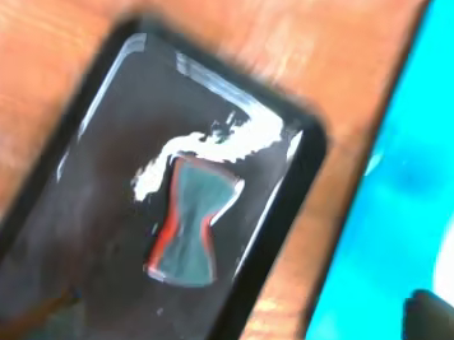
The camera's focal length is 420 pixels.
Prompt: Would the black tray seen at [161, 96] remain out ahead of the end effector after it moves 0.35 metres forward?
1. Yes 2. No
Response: 2. No

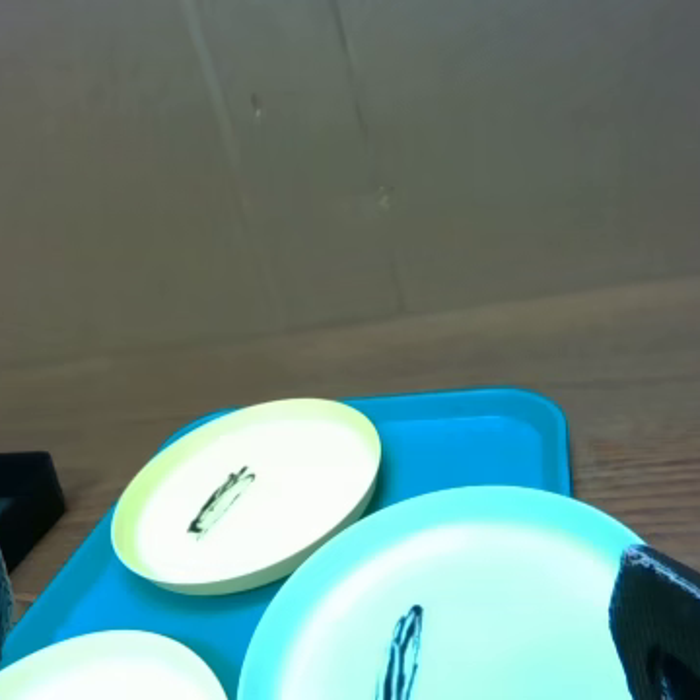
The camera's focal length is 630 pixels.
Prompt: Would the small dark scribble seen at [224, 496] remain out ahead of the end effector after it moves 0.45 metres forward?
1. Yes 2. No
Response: 2. No

